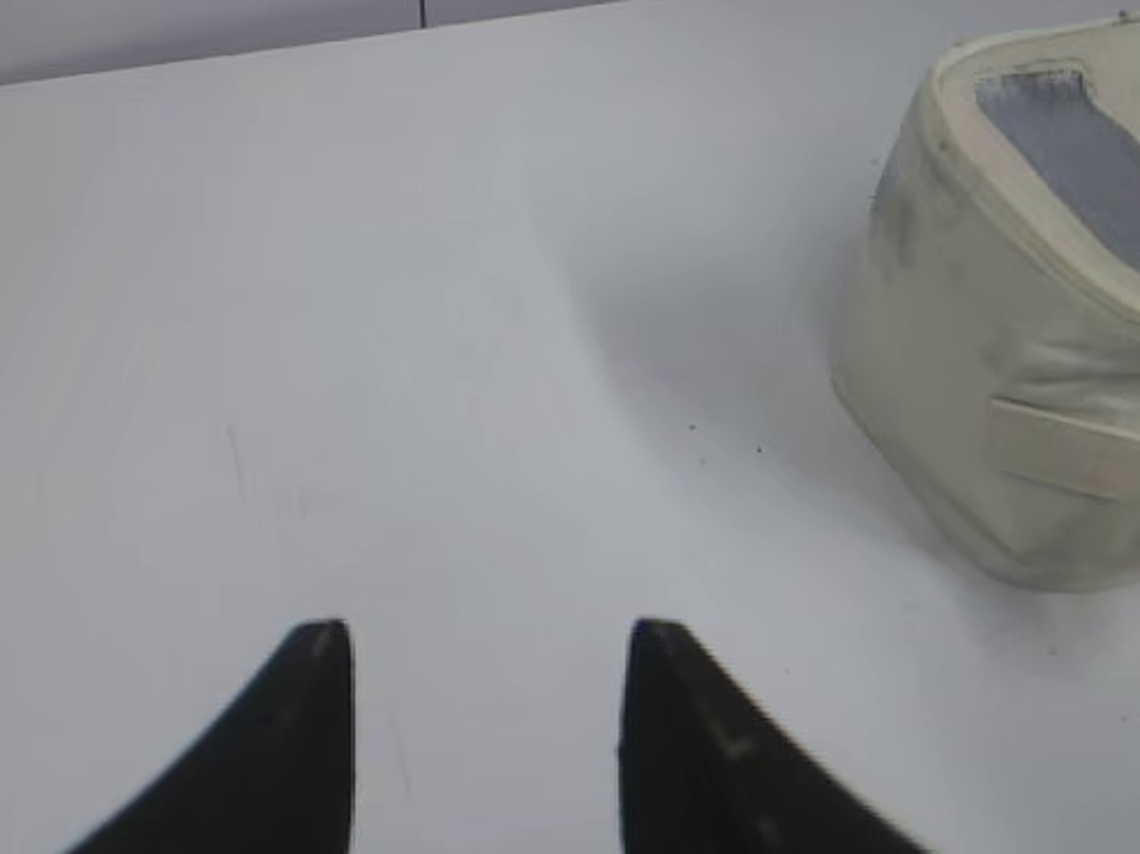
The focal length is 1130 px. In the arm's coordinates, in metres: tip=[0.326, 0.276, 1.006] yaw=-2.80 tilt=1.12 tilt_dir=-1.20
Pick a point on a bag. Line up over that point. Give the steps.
Bag: at (1018, 354)
Where the gripper would land: below the image
Gap right in the image ≈ 0.162 m
Gap up in the image ≈ 0.197 m
Image right, in the arm's axes = (cos(yaw), sin(yaw)) = (cos(-2.80), sin(-2.80)) = (-0.942, -0.335)
Image up, in the arm's axes = (-sin(yaw), cos(yaw)) = (0.335, -0.942)
Move = gap right · image right + gap up · image up = 0.162 · (-0.942, -0.335) + 0.197 · (0.335, -0.942) = (-0.087, -0.240) m
Target = tip + move = (0.326, 0.276) + (-0.087, -0.240) = (0.239, 0.036) m
Length of the move = √((-0.087)² + (-0.240)²) = 0.255 m
Lined up before the move (within 0.02 m)? 0.255 ≥ 0.02, so no
